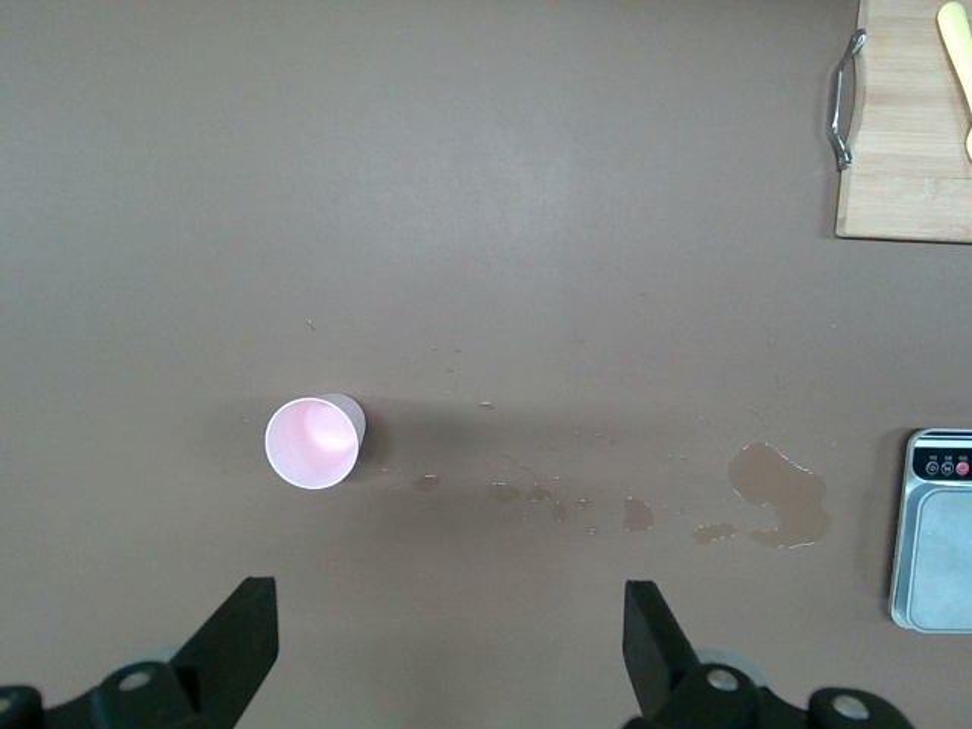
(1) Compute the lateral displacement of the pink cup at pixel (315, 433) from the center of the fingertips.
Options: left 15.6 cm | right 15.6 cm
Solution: left 15.6 cm
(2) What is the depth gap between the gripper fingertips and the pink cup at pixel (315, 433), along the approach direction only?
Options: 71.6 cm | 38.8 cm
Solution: 38.8 cm
